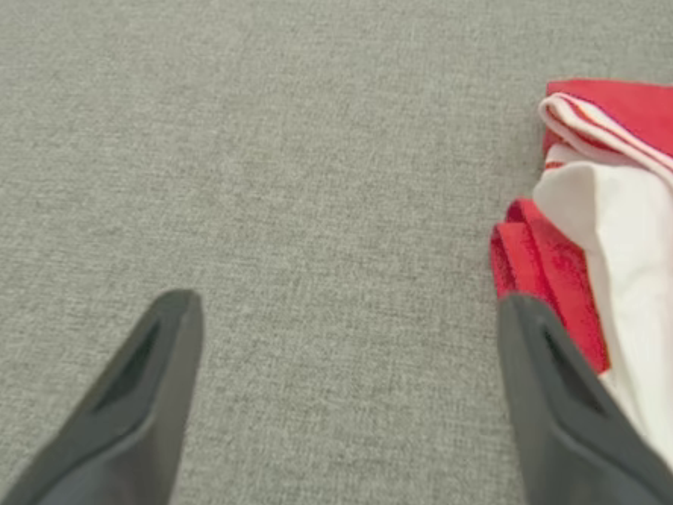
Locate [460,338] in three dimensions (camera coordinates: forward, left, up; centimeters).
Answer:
(18.7, -3.1, -2.1)

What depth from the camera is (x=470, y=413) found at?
0.171 meters

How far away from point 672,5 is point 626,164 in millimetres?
164

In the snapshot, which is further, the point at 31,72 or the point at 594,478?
the point at 31,72

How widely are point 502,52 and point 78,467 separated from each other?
0.825ft

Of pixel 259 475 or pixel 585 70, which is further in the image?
pixel 585 70

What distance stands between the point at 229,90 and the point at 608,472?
225 mm

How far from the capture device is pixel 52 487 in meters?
0.072

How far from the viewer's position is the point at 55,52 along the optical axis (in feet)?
1.012

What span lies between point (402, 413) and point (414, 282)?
0.041 metres

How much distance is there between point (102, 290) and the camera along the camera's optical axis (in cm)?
20.2

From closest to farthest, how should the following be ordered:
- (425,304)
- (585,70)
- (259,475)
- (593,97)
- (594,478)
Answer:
(594,478)
(259,475)
(425,304)
(593,97)
(585,70)

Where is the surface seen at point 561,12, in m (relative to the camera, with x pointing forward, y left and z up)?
(0.311, -0.094, 0.100)

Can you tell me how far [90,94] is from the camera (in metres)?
0.277

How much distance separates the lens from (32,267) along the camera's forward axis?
20.9 cm

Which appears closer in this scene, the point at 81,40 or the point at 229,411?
the point at 229,411

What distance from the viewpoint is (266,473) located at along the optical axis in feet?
0.534

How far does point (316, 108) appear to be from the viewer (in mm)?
262

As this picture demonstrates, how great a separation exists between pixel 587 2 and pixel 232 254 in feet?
0.678

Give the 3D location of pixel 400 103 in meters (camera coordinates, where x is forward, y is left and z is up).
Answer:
(0.261, -0.023, 0.052)

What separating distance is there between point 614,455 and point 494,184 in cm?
15.9

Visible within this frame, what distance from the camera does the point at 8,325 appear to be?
0.195m

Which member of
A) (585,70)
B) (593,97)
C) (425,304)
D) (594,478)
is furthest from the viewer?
(585,70)
